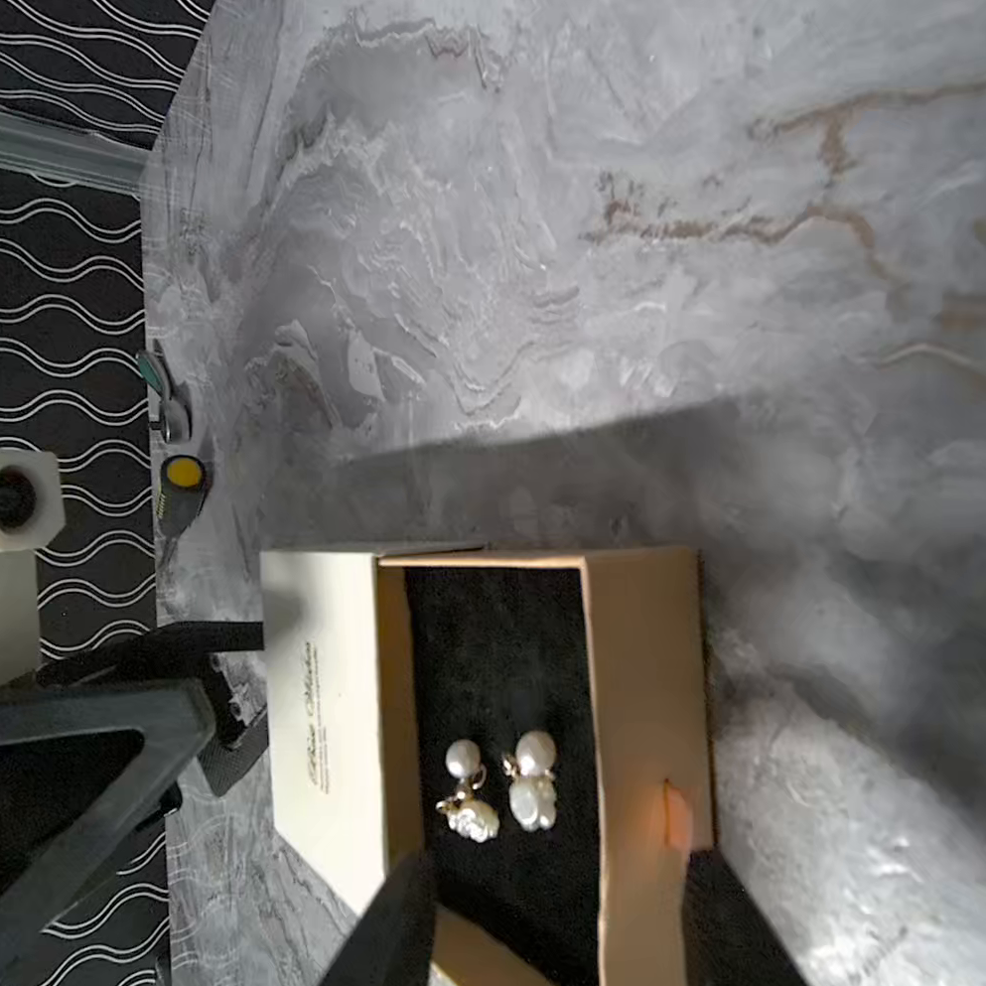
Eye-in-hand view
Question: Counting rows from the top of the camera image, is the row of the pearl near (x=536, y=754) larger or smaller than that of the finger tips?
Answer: smaller

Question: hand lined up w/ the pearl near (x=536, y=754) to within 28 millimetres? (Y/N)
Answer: Y

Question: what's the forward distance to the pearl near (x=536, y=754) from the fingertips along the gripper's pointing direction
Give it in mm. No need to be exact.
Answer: 38 millimetres

